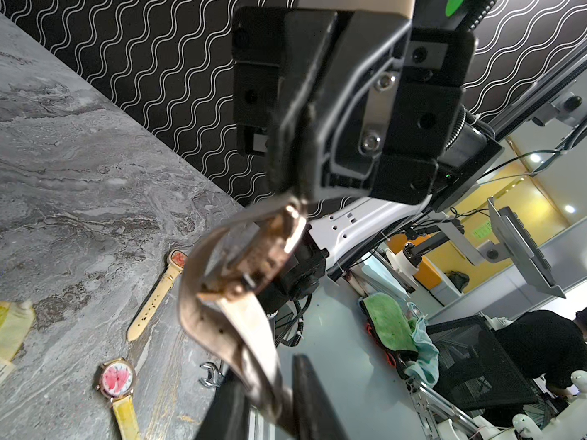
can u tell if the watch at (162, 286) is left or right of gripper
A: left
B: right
A: left

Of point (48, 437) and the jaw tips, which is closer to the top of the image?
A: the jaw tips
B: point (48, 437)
A: the jaw tips

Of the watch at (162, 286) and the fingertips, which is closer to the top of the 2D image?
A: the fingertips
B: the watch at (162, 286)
B: the watch at (162, 286)

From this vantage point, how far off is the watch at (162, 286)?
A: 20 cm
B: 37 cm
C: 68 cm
B: 37 cm

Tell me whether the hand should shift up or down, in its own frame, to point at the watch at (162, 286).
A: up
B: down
B: down

